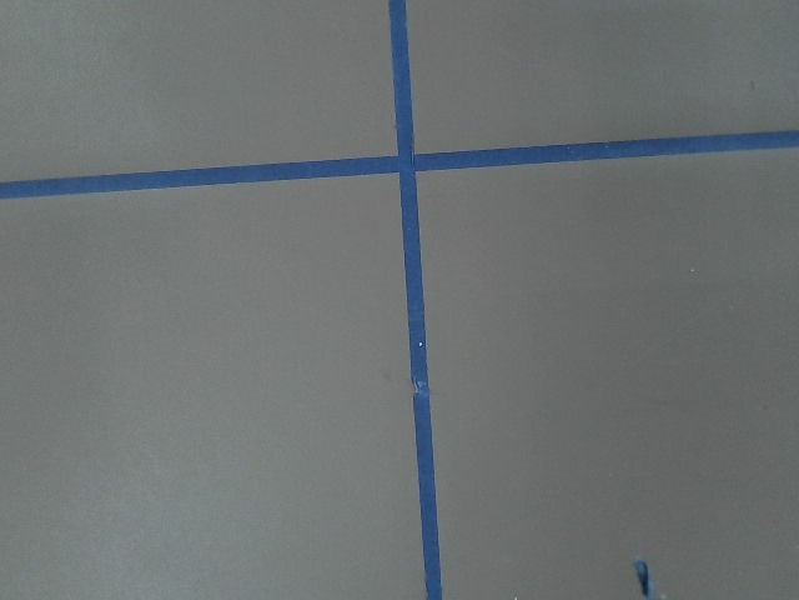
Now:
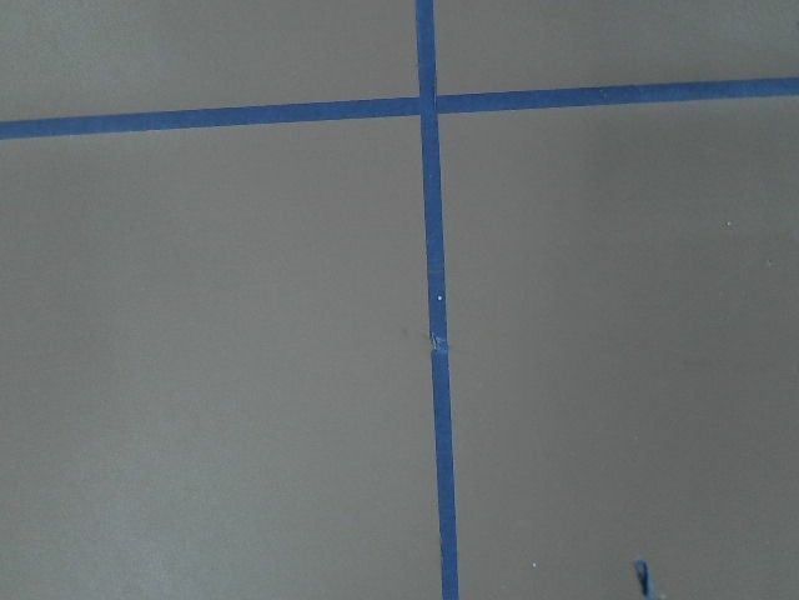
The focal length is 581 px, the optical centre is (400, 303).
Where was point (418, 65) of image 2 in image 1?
[397, 126]
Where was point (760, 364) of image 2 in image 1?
[727, 403]
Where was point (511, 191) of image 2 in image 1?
[486, 243]
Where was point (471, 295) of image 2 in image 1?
[450, 341]
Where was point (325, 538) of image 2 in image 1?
[313, 575]
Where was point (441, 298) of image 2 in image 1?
[422, 344]
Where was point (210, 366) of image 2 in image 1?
[202, 412]
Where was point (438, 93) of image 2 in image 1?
[416, 152]
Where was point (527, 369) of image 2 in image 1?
[505, 410]
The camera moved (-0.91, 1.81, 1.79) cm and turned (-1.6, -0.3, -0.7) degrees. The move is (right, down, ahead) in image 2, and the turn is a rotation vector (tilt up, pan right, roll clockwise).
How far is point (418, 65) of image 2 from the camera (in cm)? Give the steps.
Same point in image 1: (397, 126)
Lens distortion: small
Without the rotation = (397, 126) rotated by (1.6, 0.3, 0.7) degrees = (402, 108)
Shift in y = 108 - 65 = 43 px
Pixels from centre = 108 - 303 = -195 px
Depth = (focal length * move down - pixels from centre * move ahead) / shift = (581 * 1.81 - (-195) * 1.79) / 43 = (1051.61 - (-349.05)) / 43 = 1400.66 / 43 = 32.6 cm
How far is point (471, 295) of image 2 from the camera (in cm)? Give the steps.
Same point in image 1: (450, 341)
Lens distortion: small
Without the rotation = (450, 341) rotated by (1.6, 0.3, 0.7) degrees = (453, 325)
Shift in y = 325 - 295 = 30 px
Pixels from centre = 325 - 303 = 22 px
Depth = (focal length * move down - pixels from centre * move ahead) / shift = (581 * 1.81 - 22 * 1.79) / 30 = (1051.61 - 39.38) / 30 = 1012.23 / 30 = 33.7 cm
